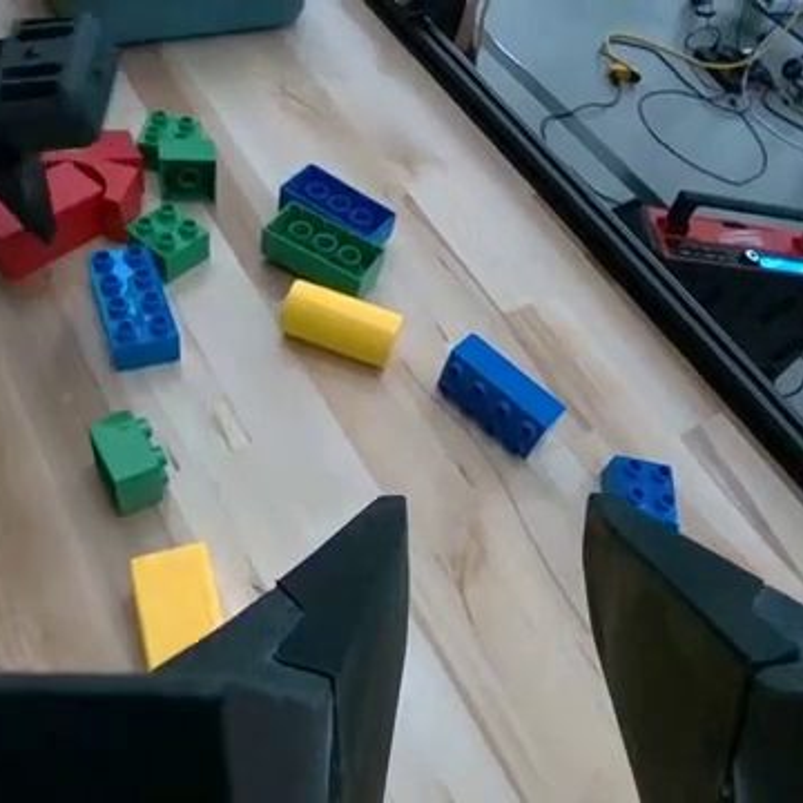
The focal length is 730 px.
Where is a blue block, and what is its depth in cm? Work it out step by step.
Pixel: (498, 398)
Edges: (450, 357), (543, 433)
Span in the image = sqrt((543 - 450)^2 + (433 - 357)^2) = 120 px
Actual span ≈ 6.2 cm
Depth = focal length * actual span / span in the image = 730 * 6.2 / 120 = 37.7 cm
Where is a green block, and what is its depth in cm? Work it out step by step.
Pixel: (128, 453)
Edges: (109, 415), (149, 504)
Span in the image = sqrt((149 - 109)^2 + (504 - 415)^2) = 98 px
Actual span ≈ 4.2 cm
Depth = focal length * actual span / span in the image = 730 * 4.2 / 98 = 31.3 cm
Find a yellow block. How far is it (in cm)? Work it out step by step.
Pixel: (346, 324)
Edges: (283, 303), (394, 342)
Span in the image = sqrt((394 - 283)^2 + (342 - 303)^2) = 118 px
Actual span ≈ 6.1 cm
Depth = focal length * actual span / span in the image = 730 * 6.1 / 118 = 37.7 cm
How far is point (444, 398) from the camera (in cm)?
39.8
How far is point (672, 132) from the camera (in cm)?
250.5
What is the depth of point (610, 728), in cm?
31.7
